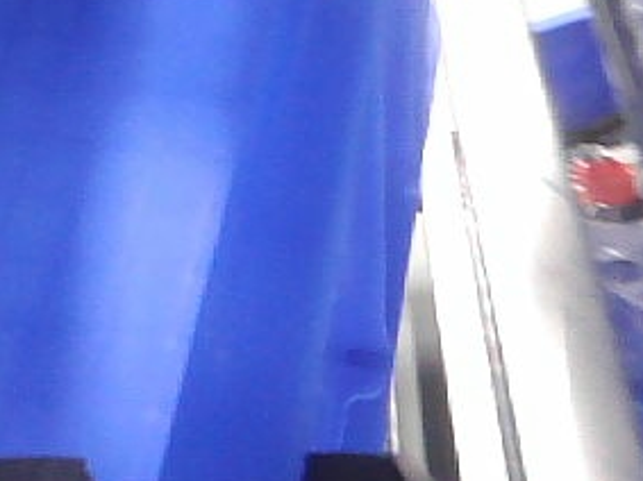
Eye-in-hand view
Operator: Quick one: depth of the spot at pixel 69,62? Round it. Spell it out.
Robot: Thirty-five centimetres.
Operator: Depth-wise, the spot at pixel 278,407 or the spot at pixel 373,225: which comes first?
Robot: The spot at pixel 278,407.
Operator: Say the depth of the spot at pixel 96,69. Round it. Spell it out.
Robot: Thirty-five centimetres.
Operator: How much further from the camera does the spot at pixel 566,314 appear to be than the spot at pixel 92,361? Round it. Spell it out.
Robot: Twelve centimetres.
Operator: Estimate the camera's range to the spot at pixel 57,184. Round it. Spell it out.
Robot: Thirty-three centimetres.
